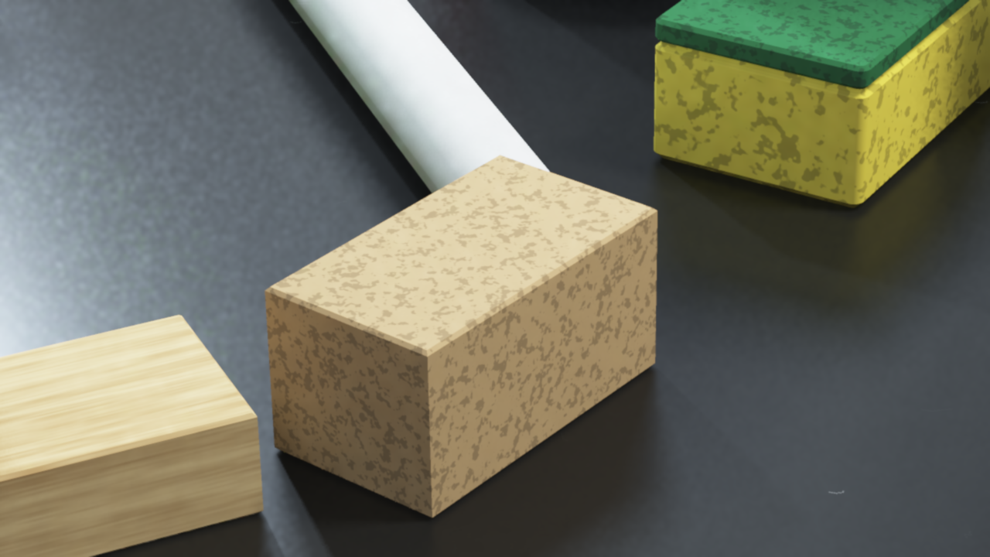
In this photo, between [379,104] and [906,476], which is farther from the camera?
[379,104]

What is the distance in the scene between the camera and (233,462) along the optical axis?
566 mm

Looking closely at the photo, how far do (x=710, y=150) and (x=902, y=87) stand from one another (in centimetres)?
4.9

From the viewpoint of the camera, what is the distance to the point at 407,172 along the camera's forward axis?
27.77 inches

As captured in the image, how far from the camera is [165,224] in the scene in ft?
2.24

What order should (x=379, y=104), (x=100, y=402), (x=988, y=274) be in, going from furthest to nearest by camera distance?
(x=379, y=104)
(x=988, y=274)
(x=100, y=402)

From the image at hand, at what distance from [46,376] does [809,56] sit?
203 mm

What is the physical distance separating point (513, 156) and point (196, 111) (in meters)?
0.12

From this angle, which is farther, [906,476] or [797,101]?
[797,101]

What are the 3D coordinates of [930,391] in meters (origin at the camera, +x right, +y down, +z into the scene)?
(0.093, 0.024, 0.612)

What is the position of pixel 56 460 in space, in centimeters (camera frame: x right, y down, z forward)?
(-8.4, 3.5, 54.9)

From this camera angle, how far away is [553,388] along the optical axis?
0.59 meters

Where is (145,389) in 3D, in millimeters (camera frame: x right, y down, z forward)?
(-70, 22, 572)

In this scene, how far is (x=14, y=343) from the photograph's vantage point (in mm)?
636

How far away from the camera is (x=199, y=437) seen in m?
0.56

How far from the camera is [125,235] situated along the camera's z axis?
0.68m

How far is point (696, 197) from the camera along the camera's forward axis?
27.23 inches

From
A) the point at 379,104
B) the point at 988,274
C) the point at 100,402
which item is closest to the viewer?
the point at 100,402

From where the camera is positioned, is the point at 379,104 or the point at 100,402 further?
the point at 379,104

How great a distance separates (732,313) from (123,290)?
5.49 inches

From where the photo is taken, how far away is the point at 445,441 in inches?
22.31

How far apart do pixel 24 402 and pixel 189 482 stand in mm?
37

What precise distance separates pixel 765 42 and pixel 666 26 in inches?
1.02
